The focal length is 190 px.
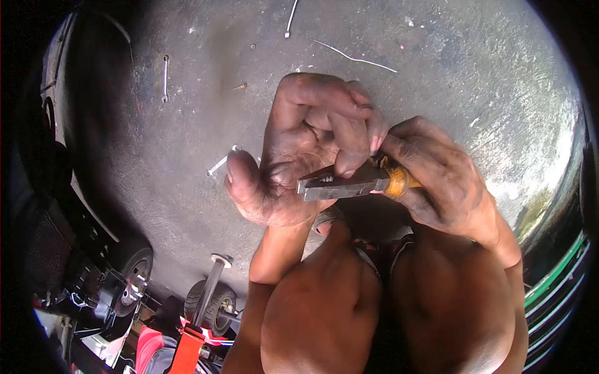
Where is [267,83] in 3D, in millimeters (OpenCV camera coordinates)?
(-78, -240, 371)

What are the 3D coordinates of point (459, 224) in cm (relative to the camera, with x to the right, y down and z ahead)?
(13.6, 2.8, 12.2)

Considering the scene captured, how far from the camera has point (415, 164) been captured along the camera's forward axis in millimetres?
119

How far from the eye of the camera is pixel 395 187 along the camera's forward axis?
0.126 m

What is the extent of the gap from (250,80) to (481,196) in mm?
455

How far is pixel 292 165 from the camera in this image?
13.5cm

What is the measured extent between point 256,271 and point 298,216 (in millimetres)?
199

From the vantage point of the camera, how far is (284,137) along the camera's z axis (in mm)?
118

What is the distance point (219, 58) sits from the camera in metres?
0.337

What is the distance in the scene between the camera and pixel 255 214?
123 millimetres

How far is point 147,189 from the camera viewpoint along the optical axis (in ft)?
2.263

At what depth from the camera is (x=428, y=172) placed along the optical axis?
0.113 metres

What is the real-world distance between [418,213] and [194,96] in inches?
21.29

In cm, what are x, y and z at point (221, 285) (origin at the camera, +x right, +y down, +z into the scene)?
(-54.4, 63.1, 108.7)

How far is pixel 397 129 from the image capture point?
159 millimetres
